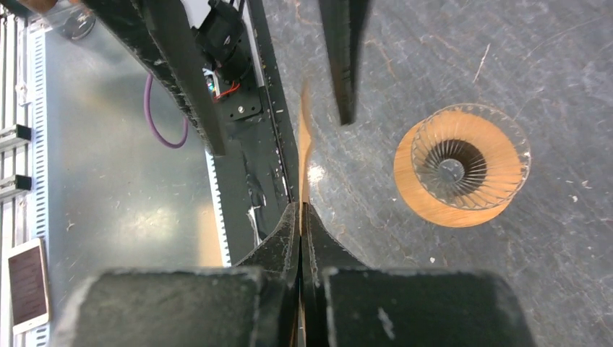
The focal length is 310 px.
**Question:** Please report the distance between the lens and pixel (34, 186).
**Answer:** About 24 in

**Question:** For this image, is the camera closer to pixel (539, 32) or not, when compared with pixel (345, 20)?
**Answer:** No

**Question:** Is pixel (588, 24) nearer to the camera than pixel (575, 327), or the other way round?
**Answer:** Pixel (575, 327)

